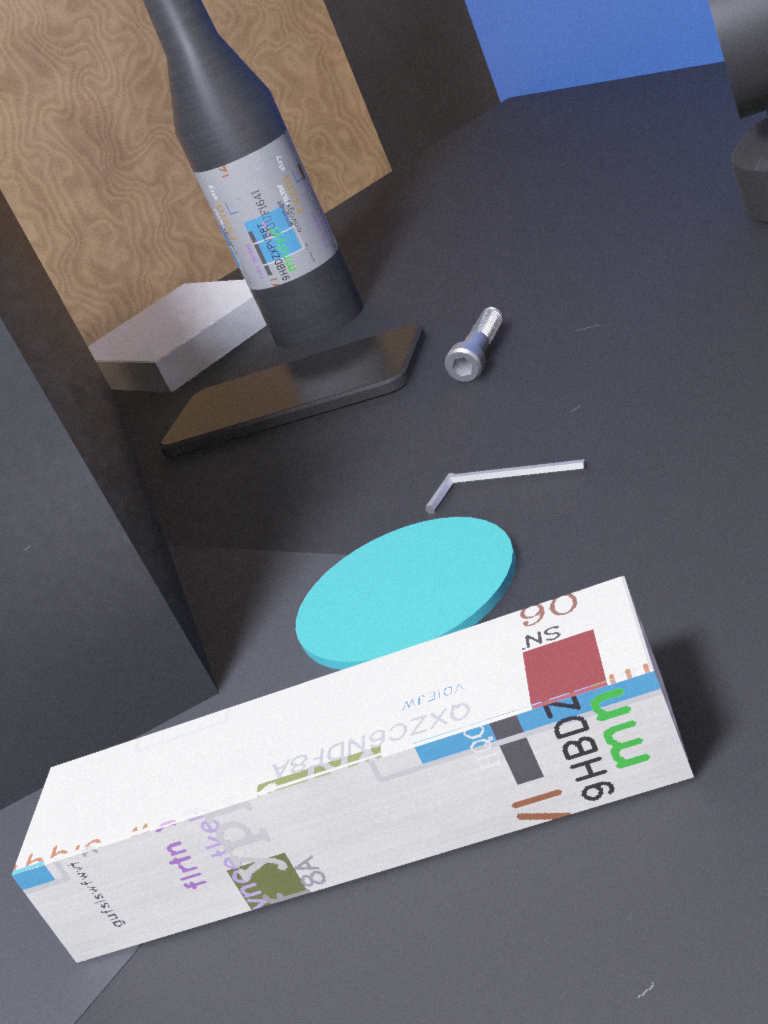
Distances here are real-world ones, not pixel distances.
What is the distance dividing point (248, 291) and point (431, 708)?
21.07 inches

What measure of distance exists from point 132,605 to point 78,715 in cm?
4.6

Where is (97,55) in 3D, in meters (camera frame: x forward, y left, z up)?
(1.128, 0.259, 0.412)

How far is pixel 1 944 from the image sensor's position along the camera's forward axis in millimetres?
381

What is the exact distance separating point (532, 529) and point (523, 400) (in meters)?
0.114

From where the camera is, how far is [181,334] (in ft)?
2.605

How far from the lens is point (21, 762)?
44.1 cm

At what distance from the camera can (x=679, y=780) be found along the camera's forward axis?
12.81 inches

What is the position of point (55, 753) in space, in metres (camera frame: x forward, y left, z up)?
(0.444, 0.117, -0.086)

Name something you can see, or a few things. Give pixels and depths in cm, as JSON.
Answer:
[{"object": "box", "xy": [178, 336], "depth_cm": 79.3}, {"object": "hex key", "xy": [502, 475], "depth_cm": 50.5}]

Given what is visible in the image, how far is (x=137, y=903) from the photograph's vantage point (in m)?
0.347

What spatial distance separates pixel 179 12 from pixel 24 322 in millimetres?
300

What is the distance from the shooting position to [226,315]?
79.5cm

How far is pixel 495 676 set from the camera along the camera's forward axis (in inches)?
13.03

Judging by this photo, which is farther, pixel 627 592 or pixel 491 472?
pixel 491 472

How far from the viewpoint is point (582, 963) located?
0.290 meters

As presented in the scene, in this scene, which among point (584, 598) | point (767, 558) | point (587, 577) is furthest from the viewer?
point (587, 577)

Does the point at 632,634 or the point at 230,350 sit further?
the point at 230,350
